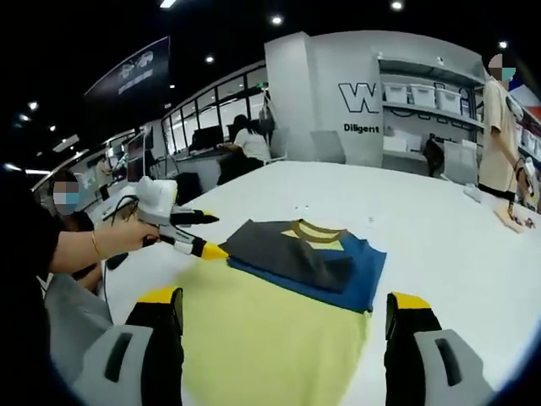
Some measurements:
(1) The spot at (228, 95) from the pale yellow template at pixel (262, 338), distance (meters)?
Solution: 4.46 m
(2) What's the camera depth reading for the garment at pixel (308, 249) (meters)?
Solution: 0.36 m
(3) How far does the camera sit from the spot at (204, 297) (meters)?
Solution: 0.28 m
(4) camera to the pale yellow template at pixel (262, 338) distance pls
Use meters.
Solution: 0.21 m
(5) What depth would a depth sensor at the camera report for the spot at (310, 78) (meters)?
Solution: 1.95 m
